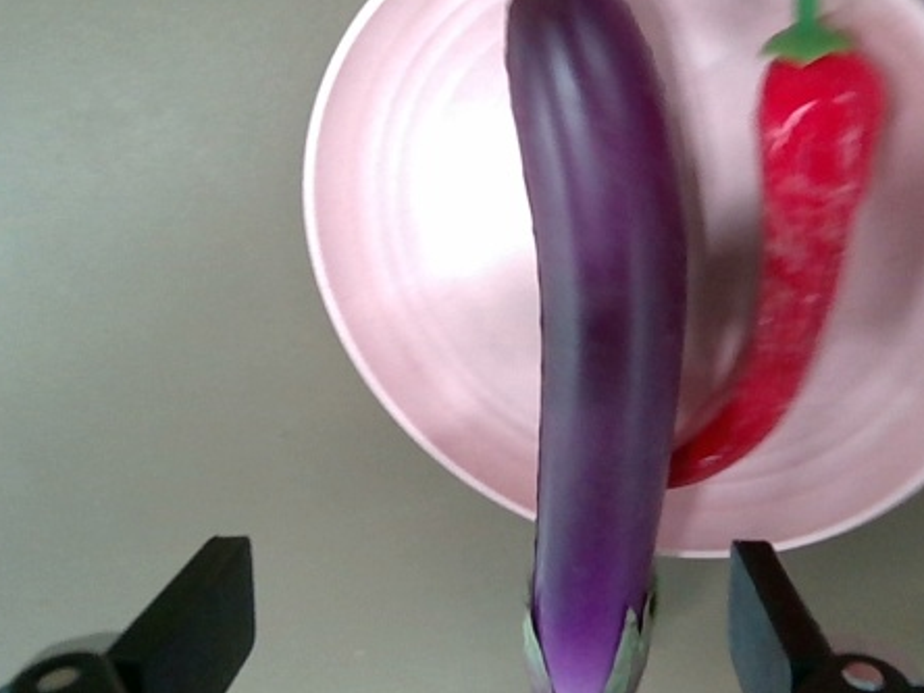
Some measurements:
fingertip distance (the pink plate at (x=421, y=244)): 11.5 centimetres.
